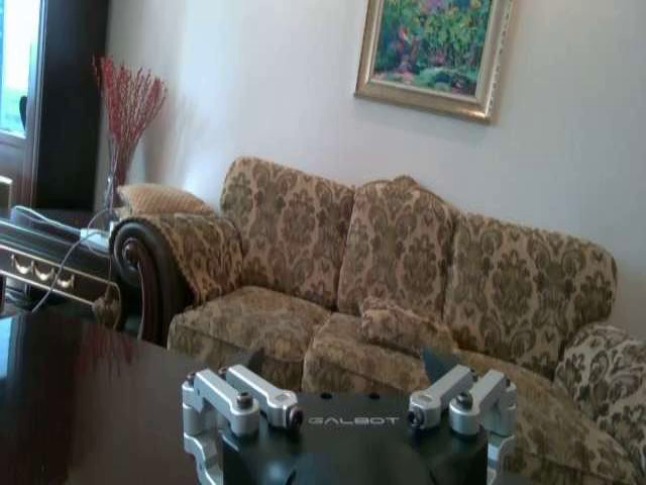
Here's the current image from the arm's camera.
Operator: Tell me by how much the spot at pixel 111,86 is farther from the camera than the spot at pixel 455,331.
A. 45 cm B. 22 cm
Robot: A.
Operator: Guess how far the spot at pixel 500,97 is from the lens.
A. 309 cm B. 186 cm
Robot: B.
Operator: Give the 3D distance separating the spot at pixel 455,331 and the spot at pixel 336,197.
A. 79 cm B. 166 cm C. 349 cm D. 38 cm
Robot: A.
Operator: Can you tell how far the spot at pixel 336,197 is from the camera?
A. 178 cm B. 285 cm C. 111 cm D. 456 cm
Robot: A.
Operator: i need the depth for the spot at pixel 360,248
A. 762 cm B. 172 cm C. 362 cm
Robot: B.
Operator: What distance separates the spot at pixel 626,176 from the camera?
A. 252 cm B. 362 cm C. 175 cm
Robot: C.
